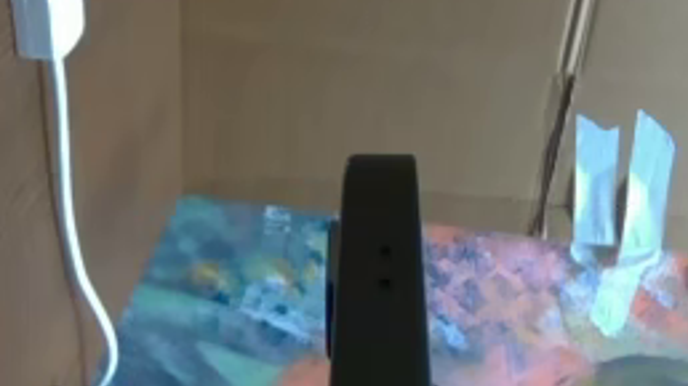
> Which is the more distant of the spot at pixel (620, 224) and the spot at pixel (4, 280)?
spot at pixel (620, 224)
> What's the camera's distance to the spot at pixel (569, 344), in centimeters? No need to be exact. Just the number.
116
> For this image, determine the depth of the spot at pixel (369, 97). I need it in centimeters. No need to be exact. Just the number.
100
> camera to the spot at pixel (174, 339) distance pls
I need it in centimeters. No need to be exact. Just the number.
121
